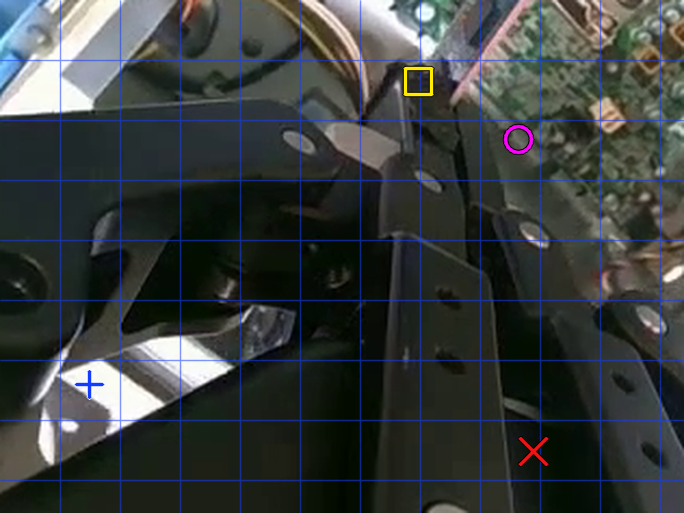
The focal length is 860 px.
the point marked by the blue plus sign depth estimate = 282 millimetres
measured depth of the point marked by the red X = 87 millimetres
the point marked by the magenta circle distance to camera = 397 millimetres
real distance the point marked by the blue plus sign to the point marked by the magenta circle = 221 millimetres
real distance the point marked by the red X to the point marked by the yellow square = 86 millimetres
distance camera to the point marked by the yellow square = 155 millimetres
